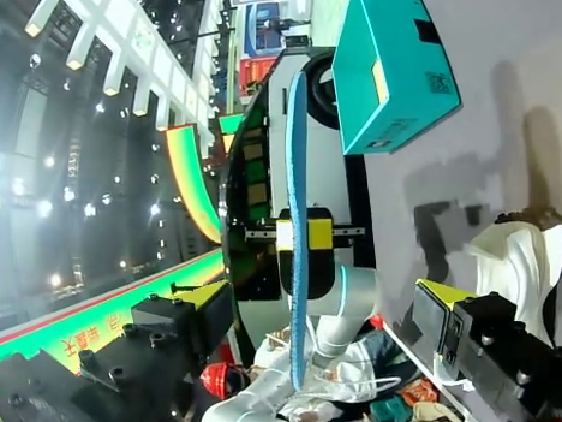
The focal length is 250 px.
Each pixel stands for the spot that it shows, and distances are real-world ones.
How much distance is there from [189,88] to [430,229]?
810.6 cm

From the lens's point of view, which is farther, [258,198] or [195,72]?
[195,72]

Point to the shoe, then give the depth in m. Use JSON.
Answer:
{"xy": [522, 266], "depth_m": 0.158}

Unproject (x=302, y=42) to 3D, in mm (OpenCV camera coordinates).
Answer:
(389, -4401, 5647)

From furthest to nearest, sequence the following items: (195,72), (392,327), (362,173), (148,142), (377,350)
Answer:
1. (195,72)
2. (148,142)
3. (362,173)
4. (377,350)
5. (392,327)

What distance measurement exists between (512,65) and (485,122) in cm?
10.3

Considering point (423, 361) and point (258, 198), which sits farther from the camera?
point (258, 198)

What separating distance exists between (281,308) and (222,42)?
788.3 centimetres

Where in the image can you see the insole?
[296, 243]

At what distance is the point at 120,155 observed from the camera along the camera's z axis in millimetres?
5370

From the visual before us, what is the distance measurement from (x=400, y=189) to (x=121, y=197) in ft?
21.291

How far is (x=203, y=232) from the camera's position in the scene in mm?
6925

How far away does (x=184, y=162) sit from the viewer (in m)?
6.574

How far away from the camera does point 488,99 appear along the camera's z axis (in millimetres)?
249

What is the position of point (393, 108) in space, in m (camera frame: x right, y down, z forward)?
(0.175, -0.164, 0.355)

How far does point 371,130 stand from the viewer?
47.2 cm

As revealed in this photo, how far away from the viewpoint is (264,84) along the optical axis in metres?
2.747

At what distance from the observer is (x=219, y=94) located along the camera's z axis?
6998mm

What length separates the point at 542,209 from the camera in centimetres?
18.1
